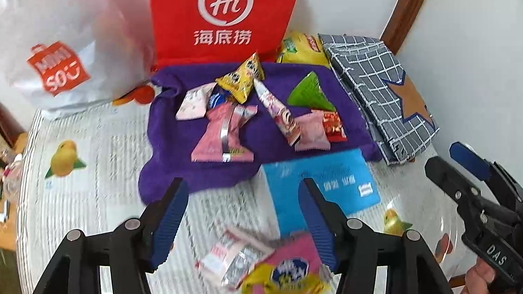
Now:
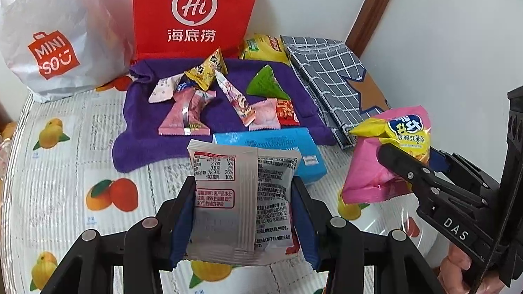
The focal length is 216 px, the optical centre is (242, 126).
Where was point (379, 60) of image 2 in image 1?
[416, 60]
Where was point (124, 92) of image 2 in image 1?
[146, 107]
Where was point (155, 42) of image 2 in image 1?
[180, 46]
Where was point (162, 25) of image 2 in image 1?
[188, 26]
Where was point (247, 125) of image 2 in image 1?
[292, 144]
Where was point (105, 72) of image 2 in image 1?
[122, 83]
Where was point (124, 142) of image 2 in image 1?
[152, 174]
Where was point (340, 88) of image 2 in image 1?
[383, 94]
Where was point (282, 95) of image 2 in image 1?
[327, 107]
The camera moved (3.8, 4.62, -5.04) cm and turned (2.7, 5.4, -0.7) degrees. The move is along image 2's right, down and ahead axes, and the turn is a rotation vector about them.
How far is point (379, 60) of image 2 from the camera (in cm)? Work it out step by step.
Same point in image 1: (416, 60)
Lens distortion: too large to triangulate
Depth ≈ 61.3 cm
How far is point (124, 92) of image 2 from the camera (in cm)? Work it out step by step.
Same point in image 1: (146, 107)
Lens distortion: too large to triangulate
Depth ≈ 37.4 cm
